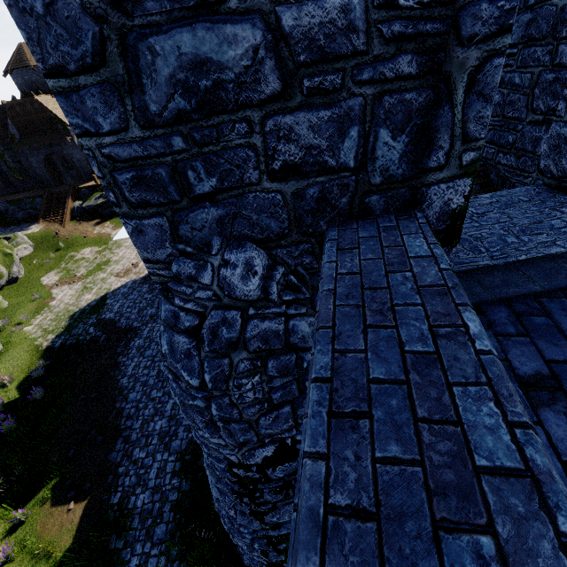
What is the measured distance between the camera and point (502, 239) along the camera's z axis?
3.89m

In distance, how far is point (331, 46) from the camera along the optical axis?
2113mm

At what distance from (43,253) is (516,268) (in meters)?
36.5

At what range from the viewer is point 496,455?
113cm

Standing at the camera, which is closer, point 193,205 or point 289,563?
point 289,563

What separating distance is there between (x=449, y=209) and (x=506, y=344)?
1.39m

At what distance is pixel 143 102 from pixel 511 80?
9.02 m

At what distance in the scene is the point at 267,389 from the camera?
3535 millimetres

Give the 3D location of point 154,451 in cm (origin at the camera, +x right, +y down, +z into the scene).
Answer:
(-536, 698, 1179)

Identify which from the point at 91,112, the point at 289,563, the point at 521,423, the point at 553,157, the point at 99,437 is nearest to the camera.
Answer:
the point at 289,563

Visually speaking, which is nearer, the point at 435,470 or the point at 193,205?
the point at 435,470

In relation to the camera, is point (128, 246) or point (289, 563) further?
point (128, 246)

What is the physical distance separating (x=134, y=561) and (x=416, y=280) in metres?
12.9

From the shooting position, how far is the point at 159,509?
10.2 metres

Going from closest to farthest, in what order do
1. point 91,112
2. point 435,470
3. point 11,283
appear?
point 435,470, point 91,112, point 11,283

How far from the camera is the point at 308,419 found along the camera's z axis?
54.2 inches

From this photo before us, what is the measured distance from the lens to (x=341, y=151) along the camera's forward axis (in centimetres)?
255

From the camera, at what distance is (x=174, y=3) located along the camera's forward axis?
6.24ft

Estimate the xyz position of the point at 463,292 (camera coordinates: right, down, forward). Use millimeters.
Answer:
(1209, 62, 1900)

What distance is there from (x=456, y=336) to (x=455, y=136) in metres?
1.78

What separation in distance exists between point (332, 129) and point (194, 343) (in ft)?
8.44

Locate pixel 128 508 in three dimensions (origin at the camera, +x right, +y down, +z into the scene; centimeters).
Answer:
(-570, 823, 1039)

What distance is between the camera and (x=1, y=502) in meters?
11.0
